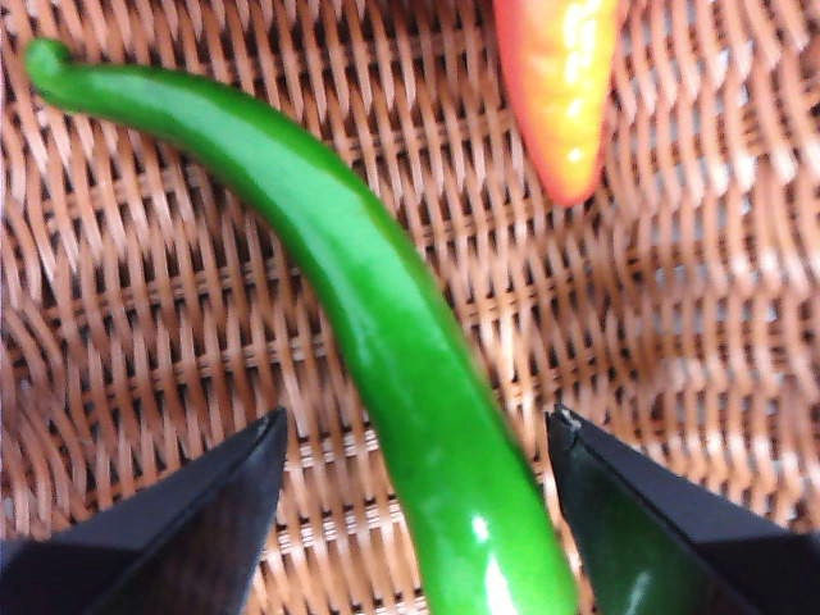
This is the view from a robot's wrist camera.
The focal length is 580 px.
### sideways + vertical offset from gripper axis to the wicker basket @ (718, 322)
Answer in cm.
It's 6.7 cm to the right and 2.3 cm up.

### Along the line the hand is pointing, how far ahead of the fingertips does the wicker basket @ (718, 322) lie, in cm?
I'd say 0.6 cm.

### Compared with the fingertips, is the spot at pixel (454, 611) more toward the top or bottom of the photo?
The spot at pixel (454, 611) is nearer the bottom of the photo than the fingertips.

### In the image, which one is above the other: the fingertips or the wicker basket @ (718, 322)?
The wicker basket @ (718, 322) appears above the fingertips in the image.

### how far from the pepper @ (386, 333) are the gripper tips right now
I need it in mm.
29 mm from the fingertips.

